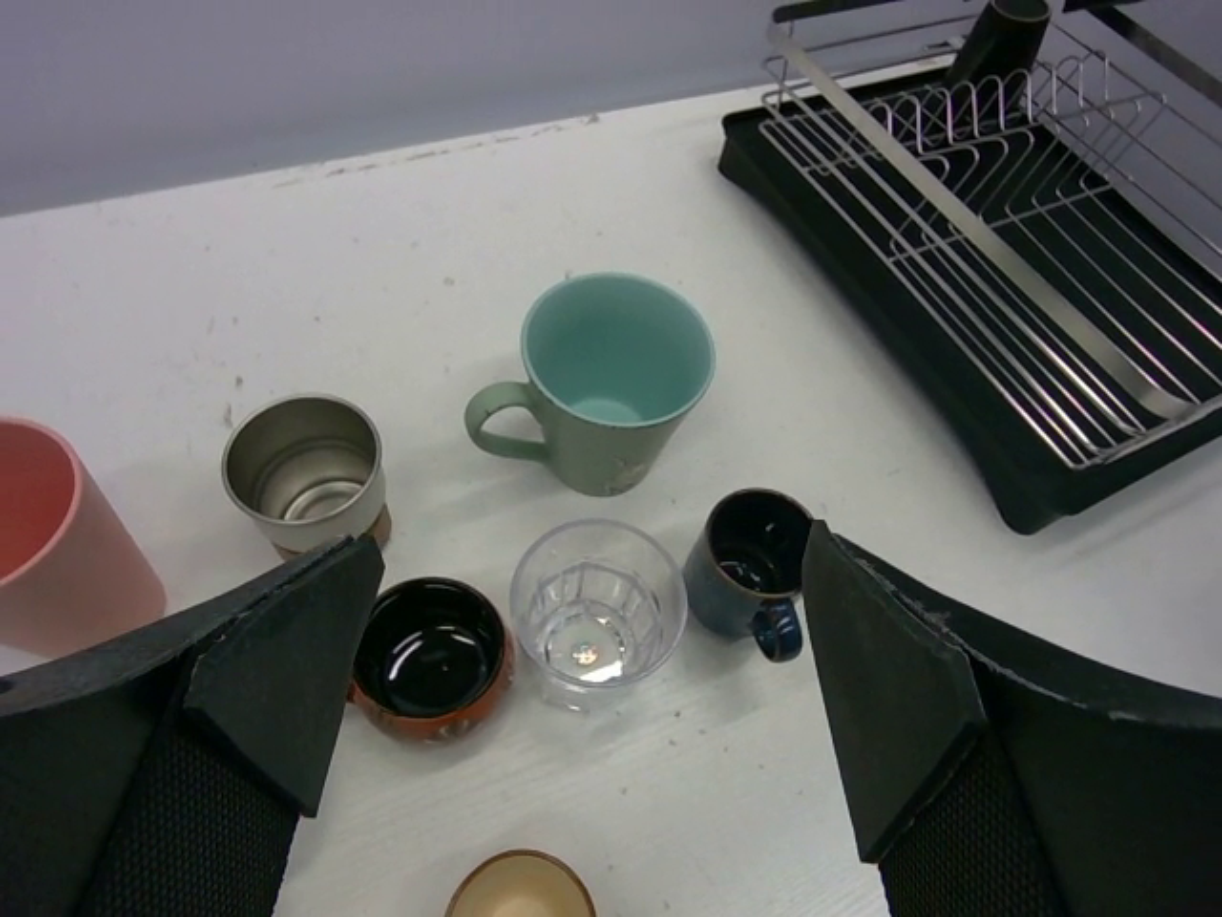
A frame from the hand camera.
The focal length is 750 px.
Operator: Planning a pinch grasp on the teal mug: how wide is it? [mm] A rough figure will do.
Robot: 97 mm or so.
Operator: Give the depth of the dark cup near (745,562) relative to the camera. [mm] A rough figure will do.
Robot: About 448 mm.
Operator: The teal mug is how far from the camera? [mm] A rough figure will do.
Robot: About 465 mm.
